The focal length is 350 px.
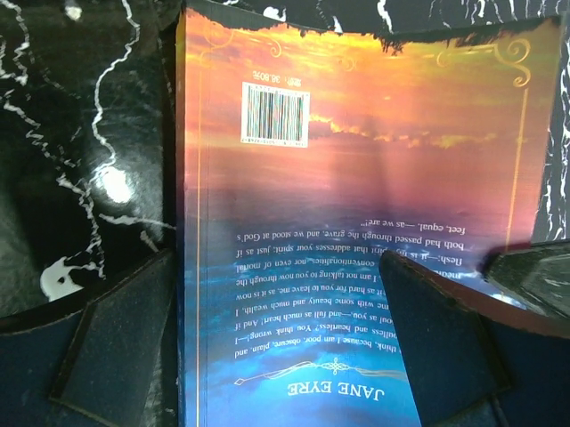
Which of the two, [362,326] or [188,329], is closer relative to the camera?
[188,329]

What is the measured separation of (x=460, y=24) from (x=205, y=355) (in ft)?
0.870

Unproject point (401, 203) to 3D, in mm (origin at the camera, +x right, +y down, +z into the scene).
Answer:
(50, -6, 152)

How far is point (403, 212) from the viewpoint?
0.152 meters

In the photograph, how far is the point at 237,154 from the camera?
0.454ft

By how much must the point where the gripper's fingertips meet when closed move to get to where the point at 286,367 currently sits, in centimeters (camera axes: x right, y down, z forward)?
(0.2, 5.0, 0.9)

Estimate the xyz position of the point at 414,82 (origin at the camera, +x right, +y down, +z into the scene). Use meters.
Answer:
(0.055, -0.058, 0.149)

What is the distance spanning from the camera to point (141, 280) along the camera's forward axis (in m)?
0.112

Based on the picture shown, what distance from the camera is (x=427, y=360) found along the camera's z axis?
0.349 feet

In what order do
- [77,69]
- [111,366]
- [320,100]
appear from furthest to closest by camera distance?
1. [320,100]
2. [77,69]
3. [111,366]

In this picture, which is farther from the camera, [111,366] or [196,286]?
[196,286]

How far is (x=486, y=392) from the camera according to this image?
0.249 feet

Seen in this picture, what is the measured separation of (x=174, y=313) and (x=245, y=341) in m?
0.036

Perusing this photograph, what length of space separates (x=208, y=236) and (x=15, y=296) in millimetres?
72

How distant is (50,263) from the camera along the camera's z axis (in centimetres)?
12.9

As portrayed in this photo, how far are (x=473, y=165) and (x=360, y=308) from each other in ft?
0.262

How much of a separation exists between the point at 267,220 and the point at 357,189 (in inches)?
1.73

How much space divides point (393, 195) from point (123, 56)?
0.124 metres

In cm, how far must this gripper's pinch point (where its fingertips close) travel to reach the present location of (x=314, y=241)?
1.9

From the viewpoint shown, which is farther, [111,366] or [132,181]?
[132,181]

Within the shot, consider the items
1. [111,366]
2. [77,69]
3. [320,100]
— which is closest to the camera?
[111,366]

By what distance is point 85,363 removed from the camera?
8.1 cm

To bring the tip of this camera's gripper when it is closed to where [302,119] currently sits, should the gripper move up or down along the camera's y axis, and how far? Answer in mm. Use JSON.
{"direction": "up", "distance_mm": 61}

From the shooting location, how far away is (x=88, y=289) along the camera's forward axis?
99 mm

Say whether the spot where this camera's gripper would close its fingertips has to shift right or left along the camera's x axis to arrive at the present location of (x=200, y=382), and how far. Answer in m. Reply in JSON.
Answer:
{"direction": "left", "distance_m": 0.033}

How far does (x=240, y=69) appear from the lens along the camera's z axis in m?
0.138

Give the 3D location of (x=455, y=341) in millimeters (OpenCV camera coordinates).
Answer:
(44, 32, 89)
